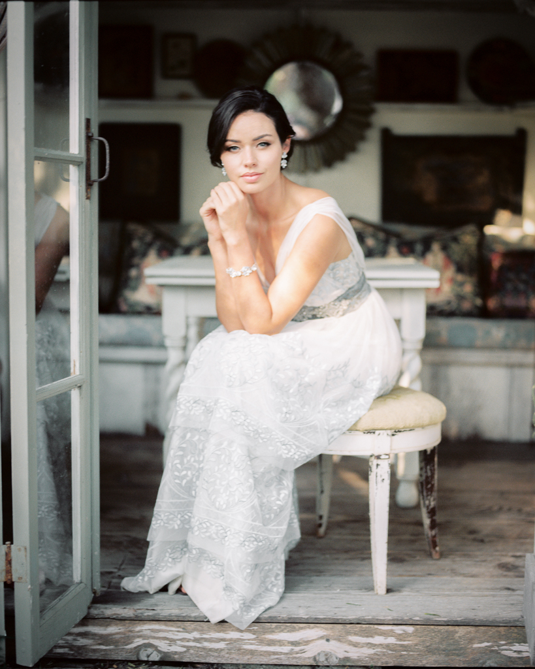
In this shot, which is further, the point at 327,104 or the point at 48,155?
the point at 327,104

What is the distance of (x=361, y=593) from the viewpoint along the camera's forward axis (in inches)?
80.0

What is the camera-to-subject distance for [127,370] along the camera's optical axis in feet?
12.6

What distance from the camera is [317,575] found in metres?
2.15

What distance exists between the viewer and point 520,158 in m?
4.47

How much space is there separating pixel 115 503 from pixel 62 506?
98cm

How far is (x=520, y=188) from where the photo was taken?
447cm

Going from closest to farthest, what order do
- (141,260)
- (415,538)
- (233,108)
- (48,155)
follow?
(48,155) → (233,108) → (415,538) → (141,260)

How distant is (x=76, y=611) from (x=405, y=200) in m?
3.45

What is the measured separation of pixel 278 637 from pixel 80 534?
0.60m

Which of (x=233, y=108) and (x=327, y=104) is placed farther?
(x=327, y=104)

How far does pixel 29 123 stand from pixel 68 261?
1.27ft

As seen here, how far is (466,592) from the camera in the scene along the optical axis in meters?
2.04

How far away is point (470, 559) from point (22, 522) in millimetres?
1429

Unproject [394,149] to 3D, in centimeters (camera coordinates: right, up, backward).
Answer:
(83, 121, -455)

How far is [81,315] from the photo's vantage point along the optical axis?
1885 mm

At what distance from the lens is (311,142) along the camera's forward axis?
14.9ft

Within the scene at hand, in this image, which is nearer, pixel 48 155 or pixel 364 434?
pixel 48 155

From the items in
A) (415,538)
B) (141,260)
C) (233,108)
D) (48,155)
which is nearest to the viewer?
(48,155)

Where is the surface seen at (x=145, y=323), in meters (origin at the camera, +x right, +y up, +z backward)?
(-0.67, 0.06, -3.84)

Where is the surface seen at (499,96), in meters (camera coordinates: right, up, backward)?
(1.49, 1.53, -4.46)

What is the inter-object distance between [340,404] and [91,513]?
77 centimetres

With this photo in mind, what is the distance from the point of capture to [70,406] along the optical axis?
1.86 metres
